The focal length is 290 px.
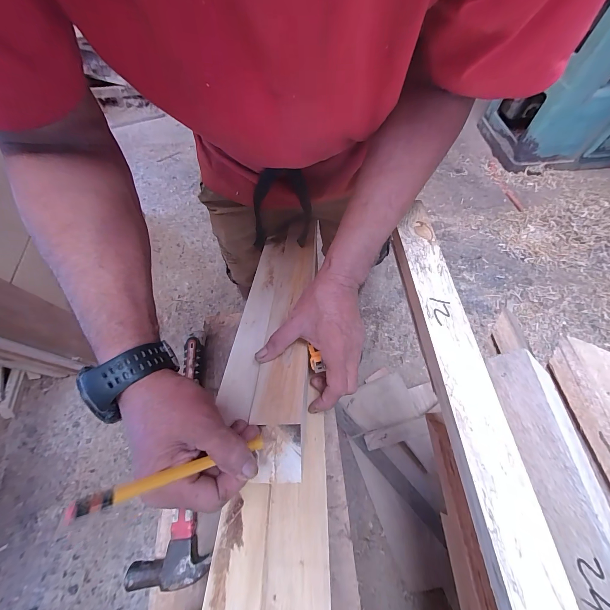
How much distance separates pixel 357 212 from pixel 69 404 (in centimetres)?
128.5

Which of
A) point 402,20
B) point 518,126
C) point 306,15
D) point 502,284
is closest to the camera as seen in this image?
point 306,15

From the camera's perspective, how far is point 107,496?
6.99 inches

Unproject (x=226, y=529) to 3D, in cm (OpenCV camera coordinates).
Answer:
(-7.2, 20.7, 26.7)

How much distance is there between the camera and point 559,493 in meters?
0.254

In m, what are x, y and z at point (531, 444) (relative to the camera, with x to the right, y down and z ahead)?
(0.219, 0.135, 0.281)

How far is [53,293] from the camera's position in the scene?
2.822 feet

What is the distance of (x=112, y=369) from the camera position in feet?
0.749

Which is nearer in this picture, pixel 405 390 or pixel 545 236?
pixel 405 390

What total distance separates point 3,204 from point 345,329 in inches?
39.77

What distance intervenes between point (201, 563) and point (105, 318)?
328 millimetres

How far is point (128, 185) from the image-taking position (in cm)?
29.4

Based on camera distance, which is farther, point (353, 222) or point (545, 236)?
point (545, 236)

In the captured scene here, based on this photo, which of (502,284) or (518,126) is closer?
(502,284)

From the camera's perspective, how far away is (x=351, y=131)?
1.025 feet

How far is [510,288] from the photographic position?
122.1 cm

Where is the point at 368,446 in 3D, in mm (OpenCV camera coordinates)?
(184, 414, 847)

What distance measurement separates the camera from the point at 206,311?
1211mm

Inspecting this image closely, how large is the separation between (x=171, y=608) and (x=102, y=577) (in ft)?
2.545

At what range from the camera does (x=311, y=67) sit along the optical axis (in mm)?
213

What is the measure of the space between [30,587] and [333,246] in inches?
51.55

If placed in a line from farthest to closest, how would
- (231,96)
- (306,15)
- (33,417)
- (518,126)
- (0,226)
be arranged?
(518,126)
(33,417)
(0,226)
(231,96)
(306,15)

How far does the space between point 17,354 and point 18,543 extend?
576 mm
